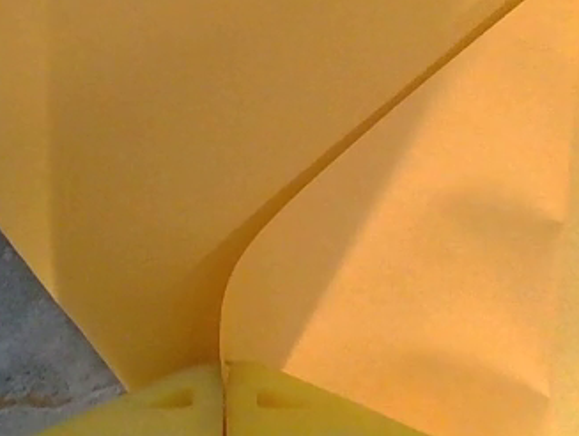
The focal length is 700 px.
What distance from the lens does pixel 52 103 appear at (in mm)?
86

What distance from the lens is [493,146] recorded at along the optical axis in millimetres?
108

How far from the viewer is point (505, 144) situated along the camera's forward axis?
10.8 cm

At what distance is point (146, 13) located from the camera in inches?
3.50

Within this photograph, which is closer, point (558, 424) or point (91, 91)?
point (91, 91)

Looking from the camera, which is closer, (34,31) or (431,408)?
(34,31)

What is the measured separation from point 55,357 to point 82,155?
26 mm

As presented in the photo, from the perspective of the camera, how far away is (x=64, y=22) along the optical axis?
0.280ft

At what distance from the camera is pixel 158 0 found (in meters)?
0.089

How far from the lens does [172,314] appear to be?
9.3cm

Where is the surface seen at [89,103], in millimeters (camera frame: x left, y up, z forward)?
(26, 15, 87)

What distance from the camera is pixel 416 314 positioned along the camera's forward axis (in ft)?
0.343

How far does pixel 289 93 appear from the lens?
0.097m

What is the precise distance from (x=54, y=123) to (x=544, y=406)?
8.4cm

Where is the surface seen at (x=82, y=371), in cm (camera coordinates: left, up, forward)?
(2.7, -2.0, 9.1)

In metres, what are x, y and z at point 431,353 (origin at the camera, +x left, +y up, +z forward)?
(-0.020, -0.019, 0.106)

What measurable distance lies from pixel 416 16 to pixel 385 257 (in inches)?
1.40

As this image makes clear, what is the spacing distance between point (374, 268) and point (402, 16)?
3.7 cm

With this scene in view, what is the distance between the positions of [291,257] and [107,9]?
0.042 meters

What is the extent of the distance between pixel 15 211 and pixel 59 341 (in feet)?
0.058

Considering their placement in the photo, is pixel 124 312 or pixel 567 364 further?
pixel 567 364
